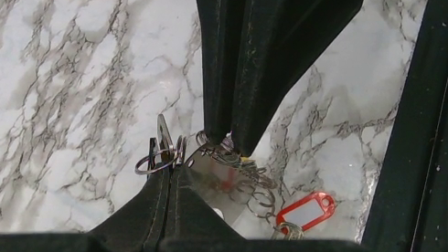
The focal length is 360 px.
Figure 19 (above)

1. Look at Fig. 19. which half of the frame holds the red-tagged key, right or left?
right
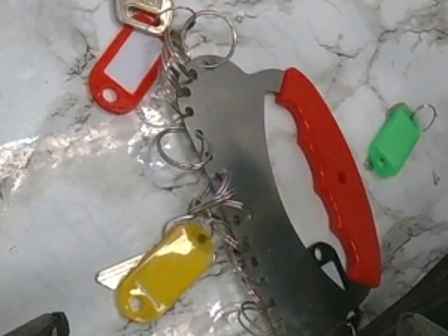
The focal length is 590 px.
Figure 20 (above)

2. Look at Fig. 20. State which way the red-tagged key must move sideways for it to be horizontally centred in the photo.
right
